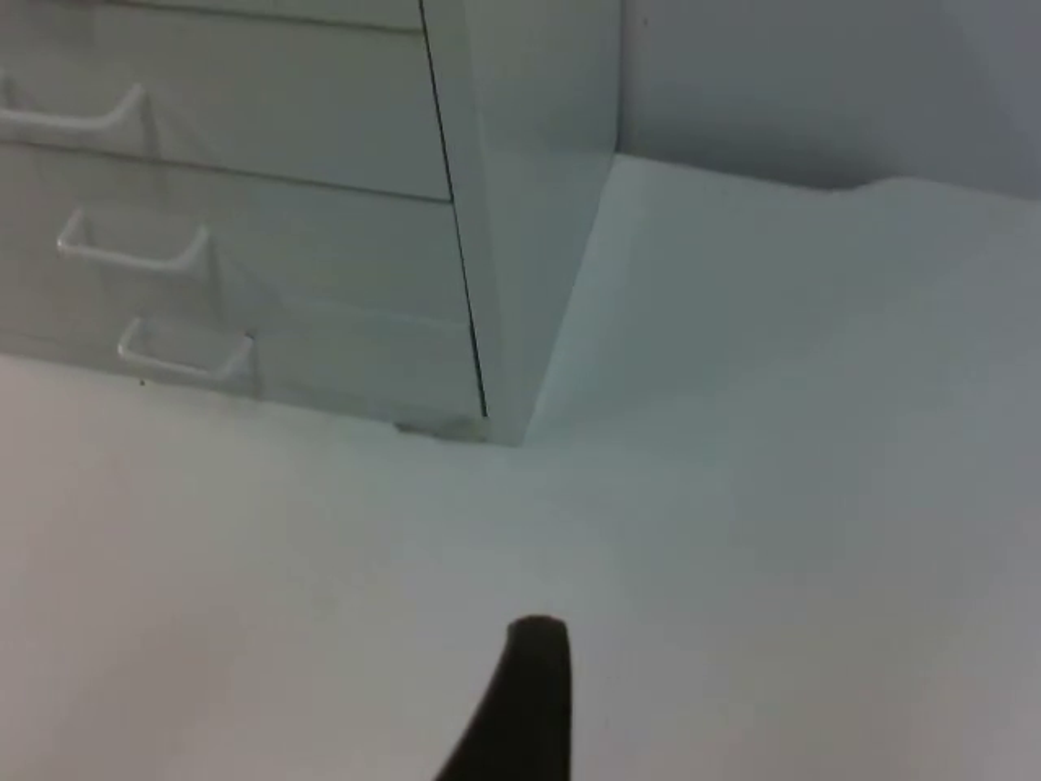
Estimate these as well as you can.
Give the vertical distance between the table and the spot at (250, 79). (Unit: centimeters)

22.8 cm

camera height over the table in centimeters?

44.6 cm

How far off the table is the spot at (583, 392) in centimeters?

0.0 cm

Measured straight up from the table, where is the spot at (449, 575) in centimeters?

0.0 cm

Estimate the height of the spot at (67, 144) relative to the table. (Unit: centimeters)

18.7 cm

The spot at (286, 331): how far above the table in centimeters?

7.6 cm

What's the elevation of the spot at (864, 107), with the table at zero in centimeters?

4.8 cm

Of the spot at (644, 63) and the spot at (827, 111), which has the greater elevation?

the spot at (644, 63)

